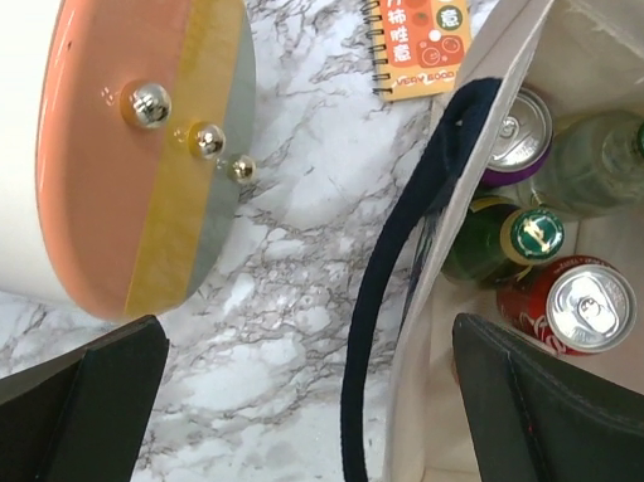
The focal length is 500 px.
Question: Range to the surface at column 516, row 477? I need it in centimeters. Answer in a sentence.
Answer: From where the picture was taken, the surface at column 516, row 477 is about 9.9 cm away.

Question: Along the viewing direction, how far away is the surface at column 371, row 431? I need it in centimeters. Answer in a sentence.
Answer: In camera coordinates, the surface at column 371, row 431 has a depth of 42.0 cm.

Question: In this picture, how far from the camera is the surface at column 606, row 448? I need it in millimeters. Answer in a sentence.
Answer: Seen from the camera, the surface at column 606, row 448 lies at a depth of 66 mm.

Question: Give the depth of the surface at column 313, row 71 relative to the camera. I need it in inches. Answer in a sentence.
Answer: Along the camera's viewing axis, the surface at column 313, row 71 is 17.3 in out.

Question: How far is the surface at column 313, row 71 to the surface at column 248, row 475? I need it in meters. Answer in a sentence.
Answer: The distance from the surface at column 313, row 71 to the surface at column 248, row 475 is 0.363 m.

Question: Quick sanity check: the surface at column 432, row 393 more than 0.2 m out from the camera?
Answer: yes

